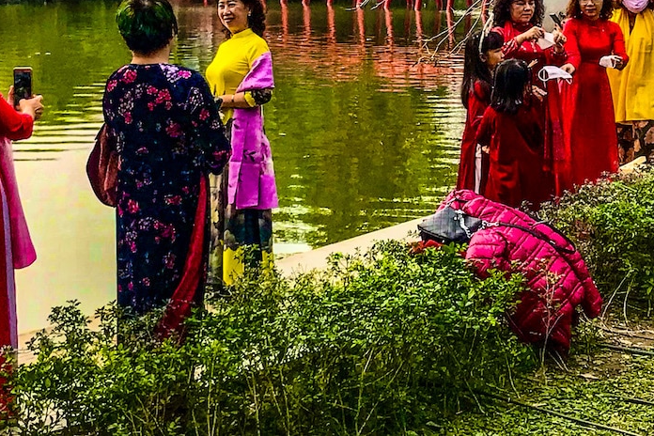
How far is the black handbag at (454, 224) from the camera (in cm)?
435.9
